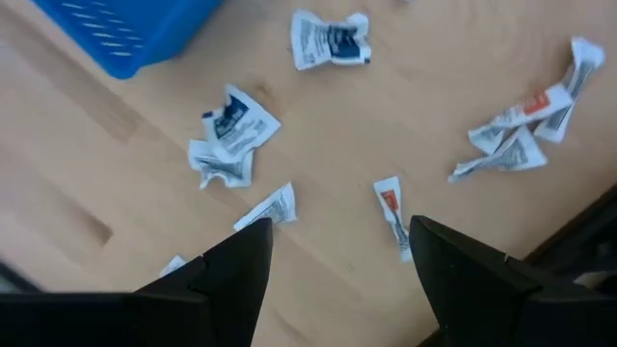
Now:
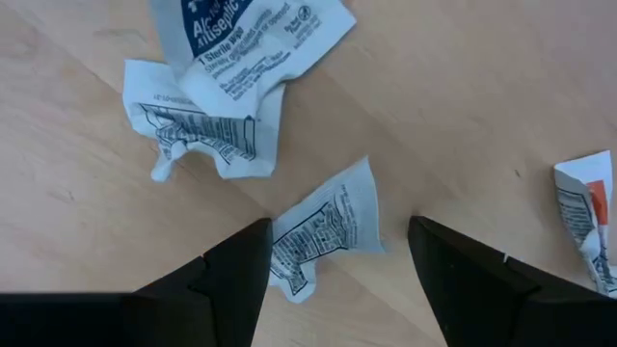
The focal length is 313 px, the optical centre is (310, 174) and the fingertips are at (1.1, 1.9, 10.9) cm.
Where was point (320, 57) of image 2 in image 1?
[267, 138]
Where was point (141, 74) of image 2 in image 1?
[195, 145]
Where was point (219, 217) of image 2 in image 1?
[226, 207]
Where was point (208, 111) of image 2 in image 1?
[222, 160]
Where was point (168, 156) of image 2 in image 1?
[206, 178]
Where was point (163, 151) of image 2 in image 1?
[204, 176]
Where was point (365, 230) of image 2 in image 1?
[290, 211]
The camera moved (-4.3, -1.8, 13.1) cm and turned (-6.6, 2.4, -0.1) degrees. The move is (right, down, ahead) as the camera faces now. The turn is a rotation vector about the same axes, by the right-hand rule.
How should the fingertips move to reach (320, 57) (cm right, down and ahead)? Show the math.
Same point in image 1: (267, 138)
Lens distortion: small
Without the rotation = (267, 138) rotated by (6.6, -2.4, 0.1) degrees = (253, 100)
Disparity in x = 253 - 320 = -67 px
Pixels from centre = 253 - 310 = -57 px
Depth = (focal length * move right - pixels from centre * move ahead) / disparity = (313 * (-4.3) - (-57) * 13.1) / (-67) = (-1345.9 - (-746.7)) / (-67) = -599.2 / (-67) = 8.9 cm
Right of the camera = (x - centre x) * depth / focal length = (320 - 310) * 8.9 / 313 = 0.3 cm
Down from the camera = (y - centre y) * depth / focal length = (57 - 174) * 8.9 / 313 = -3.3 cm
Offset = (right, down, depth) - fingertips = (0.3, -3.3, 8.9) - (1.1, 1.9, 10.9) = (-0.8, -5.2, -2.0) cm
Between the fingers? no
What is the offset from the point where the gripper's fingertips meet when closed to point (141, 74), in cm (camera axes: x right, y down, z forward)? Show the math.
Same point in image 1: (195, 145)
Lens distortion: small
Without the rotation = (195, 145) rotated by (6.6, -2.4, 0.1) degrees = (178, 107)
Disparity in x = 178 - 141 = 37 px
Pixels from centre = 178 - 310 = -132 px
Depth = (focal length * move right - pixels from centre * move ahead) / disparity = (313 * (-4.3) - (-132) * 13.1) / 37 = (-1345.9 - (-1729.2)) / 37 = 383.3 / 37 = 10.4 cm
Right of the camera = (x - centre x) * depth / focal length = (141 - 310) * 10.4 / 313 = -5.6 cm
Down from the camera = (y - centre y) * depth / focal length = (74 - 174) * 10.4 / 313 = -3.3 cm
Offset = (right, down, depth) - fingertips = (-5.6, -3.3, 10.4) - (1.1, 1.9, 10.9) = (-6.7, -5.2, -0.5) cm
Between the fingers? no
